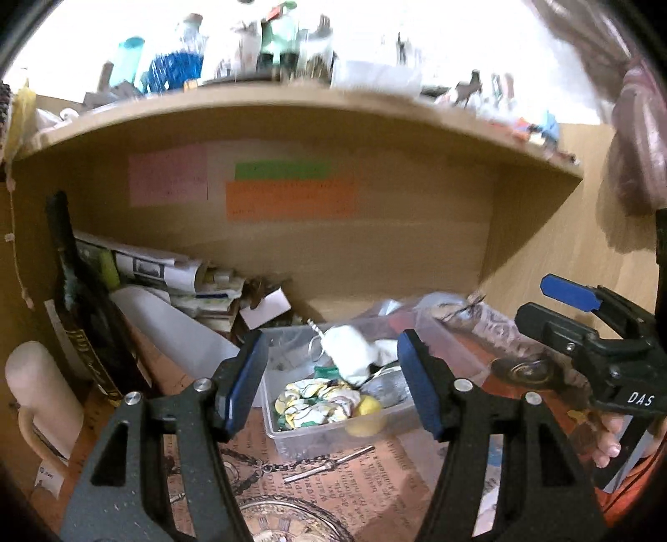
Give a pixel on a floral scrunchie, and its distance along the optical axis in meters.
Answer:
(317, 405), 0.212 meters

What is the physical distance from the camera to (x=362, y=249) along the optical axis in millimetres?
446

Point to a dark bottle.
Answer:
(84, 309)

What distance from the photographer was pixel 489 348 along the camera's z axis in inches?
15.81

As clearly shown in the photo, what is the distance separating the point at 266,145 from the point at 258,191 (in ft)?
0.236

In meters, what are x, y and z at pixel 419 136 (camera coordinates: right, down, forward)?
(0.099, -0.154, 0.255)

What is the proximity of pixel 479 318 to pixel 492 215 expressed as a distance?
0.234 meters

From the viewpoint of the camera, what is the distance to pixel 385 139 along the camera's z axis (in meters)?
0.320

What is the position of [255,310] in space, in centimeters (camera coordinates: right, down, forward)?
(-11.4, 6.0, 36.1)

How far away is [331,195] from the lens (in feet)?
1.310

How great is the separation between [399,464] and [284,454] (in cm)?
12.4

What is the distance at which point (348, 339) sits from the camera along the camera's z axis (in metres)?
0.301

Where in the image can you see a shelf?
[292,109]

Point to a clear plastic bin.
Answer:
(304, 438)

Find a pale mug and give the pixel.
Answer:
[38, 400]

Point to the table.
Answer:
(375, 463)

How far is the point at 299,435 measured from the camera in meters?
0.185

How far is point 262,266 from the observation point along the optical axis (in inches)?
16.39

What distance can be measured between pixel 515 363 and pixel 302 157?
51.2cm

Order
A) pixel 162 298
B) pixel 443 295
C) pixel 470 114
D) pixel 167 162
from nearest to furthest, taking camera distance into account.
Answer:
pixel 470 114 < pixel 162 298 < pixel 167 162 < pixel 443 295

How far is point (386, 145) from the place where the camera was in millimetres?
380

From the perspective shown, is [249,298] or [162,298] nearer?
[162,298]

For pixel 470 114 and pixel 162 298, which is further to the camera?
pixel 162 298
